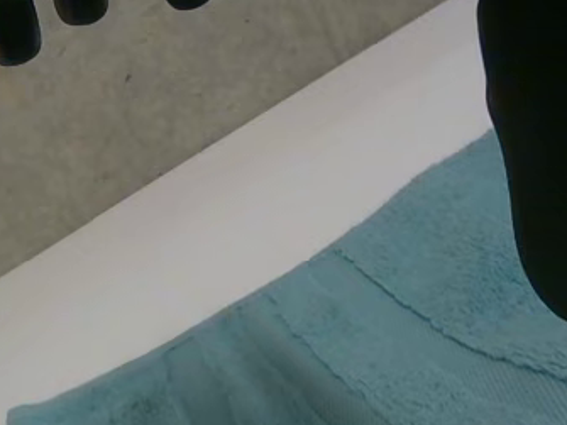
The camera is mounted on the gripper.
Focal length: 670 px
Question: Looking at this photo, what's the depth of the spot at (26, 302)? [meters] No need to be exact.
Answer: About 0.53 m.

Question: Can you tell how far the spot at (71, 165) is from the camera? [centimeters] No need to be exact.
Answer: About 63 cm.

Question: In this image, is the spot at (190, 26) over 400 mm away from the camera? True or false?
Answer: True.

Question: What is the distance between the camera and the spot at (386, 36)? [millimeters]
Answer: About 716 mm.

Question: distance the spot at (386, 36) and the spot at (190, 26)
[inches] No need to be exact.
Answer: About 8 in.

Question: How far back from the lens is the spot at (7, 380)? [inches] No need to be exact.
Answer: About 16 in.

